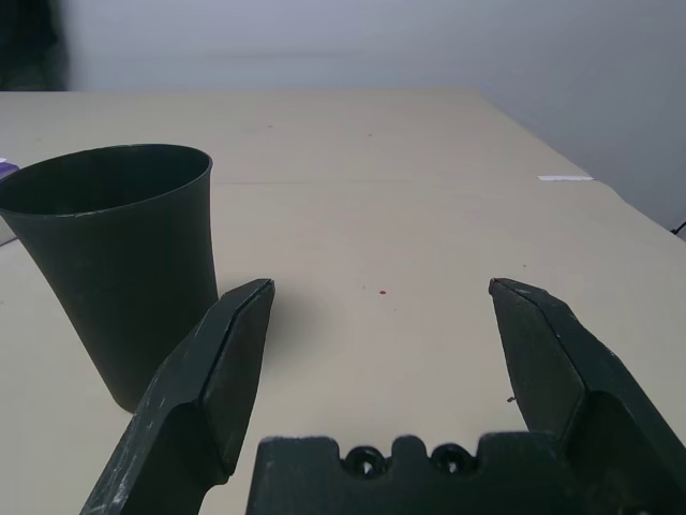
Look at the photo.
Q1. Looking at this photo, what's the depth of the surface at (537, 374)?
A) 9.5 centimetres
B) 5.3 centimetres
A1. A

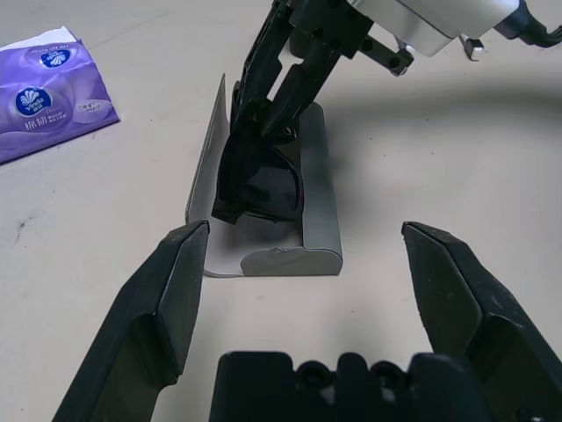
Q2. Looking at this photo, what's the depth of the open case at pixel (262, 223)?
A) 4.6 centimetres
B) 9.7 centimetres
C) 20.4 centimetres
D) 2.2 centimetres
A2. C

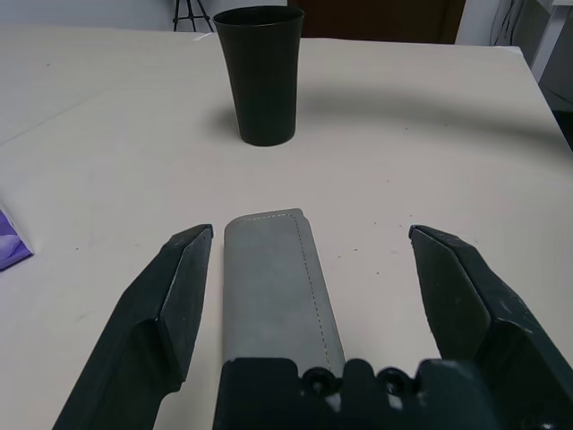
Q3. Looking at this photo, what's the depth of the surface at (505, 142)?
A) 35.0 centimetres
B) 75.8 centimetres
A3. A

